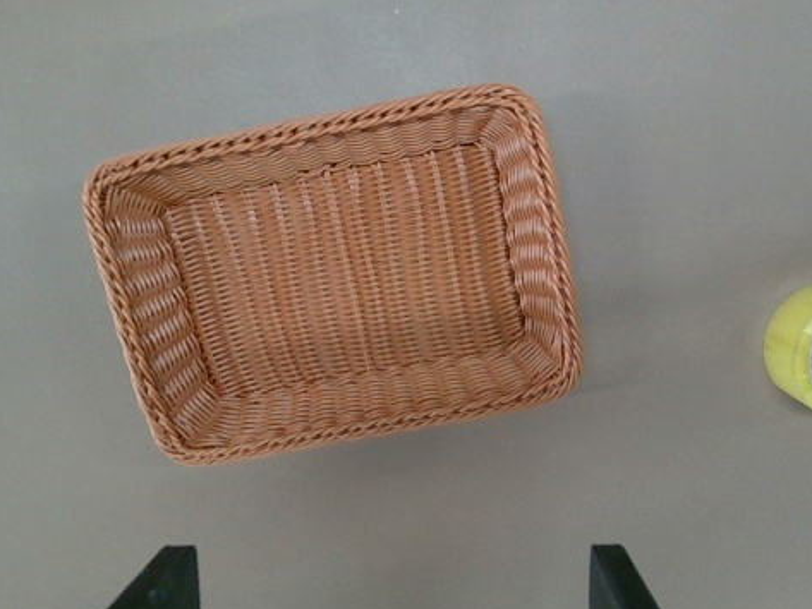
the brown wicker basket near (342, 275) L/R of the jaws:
left
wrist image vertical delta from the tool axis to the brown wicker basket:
up 5.6cm
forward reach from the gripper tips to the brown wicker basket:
39.1cm
